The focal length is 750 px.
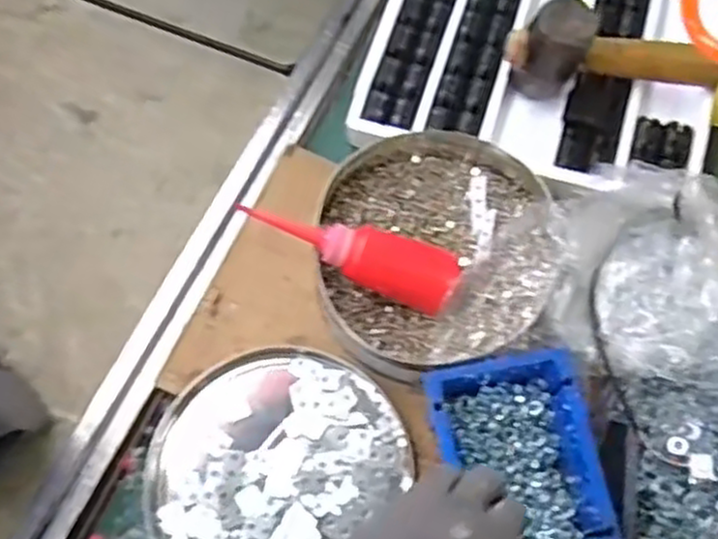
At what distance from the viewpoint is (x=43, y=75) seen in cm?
73.6

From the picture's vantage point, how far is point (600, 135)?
0.624 m

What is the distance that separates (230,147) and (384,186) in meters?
0.165

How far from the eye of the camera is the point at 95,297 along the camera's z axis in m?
0.648

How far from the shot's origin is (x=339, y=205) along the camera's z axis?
23.98 inches

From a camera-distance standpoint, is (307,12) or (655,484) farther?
(307,12)

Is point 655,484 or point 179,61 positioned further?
point 179,61

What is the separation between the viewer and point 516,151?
62.8 centimetres

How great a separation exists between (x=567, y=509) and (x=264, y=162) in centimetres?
38.7

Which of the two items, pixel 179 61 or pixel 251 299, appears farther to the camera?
pixel 179 61

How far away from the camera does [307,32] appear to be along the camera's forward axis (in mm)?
742

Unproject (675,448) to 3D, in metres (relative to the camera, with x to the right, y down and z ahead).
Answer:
(0.222, 0.125, 0.525)

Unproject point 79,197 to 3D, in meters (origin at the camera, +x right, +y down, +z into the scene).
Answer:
(-0.250, -0.065, 0.676)

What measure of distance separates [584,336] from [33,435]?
0.429m

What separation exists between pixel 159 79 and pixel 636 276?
1.587ft

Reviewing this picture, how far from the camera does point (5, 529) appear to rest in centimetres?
57.9

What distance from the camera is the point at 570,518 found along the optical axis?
1.697 feet

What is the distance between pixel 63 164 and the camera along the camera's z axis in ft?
2.252

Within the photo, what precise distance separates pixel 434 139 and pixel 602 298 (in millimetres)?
196

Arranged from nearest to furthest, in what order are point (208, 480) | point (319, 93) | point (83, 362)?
point (208, 480) → point (83, 362) → point (319, 93)

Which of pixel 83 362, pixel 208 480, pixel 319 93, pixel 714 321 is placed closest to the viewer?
pixel 714 321

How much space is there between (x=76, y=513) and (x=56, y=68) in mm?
426

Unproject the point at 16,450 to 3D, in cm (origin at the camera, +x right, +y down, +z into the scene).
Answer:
(-26.7, 14.1, 59.4)
